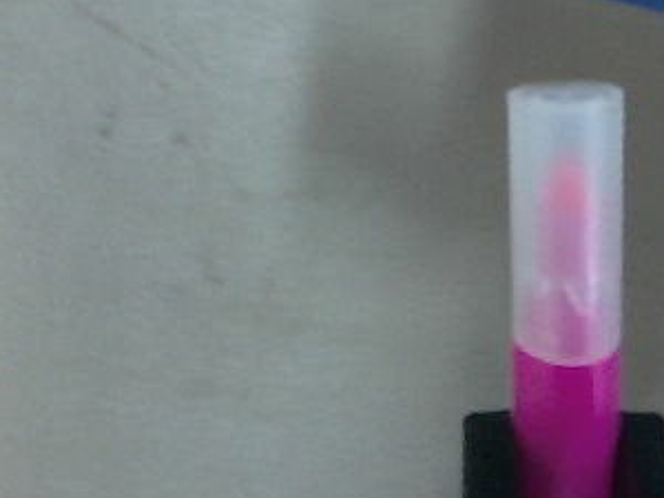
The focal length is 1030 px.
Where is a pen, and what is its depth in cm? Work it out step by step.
Position in the image: (563, 125)
Edge pixels: (514, 358), (618, 358)
Span in pixels = 618 - 514 = 104 px
Real span ≈ 1.5 cm
Distance from the camera = focal length · real span / span in pixels = 1030 · 1.5 / 104 = 14.9 cm
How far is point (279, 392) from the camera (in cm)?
22.8
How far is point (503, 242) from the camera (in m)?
0.221
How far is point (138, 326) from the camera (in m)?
0.221
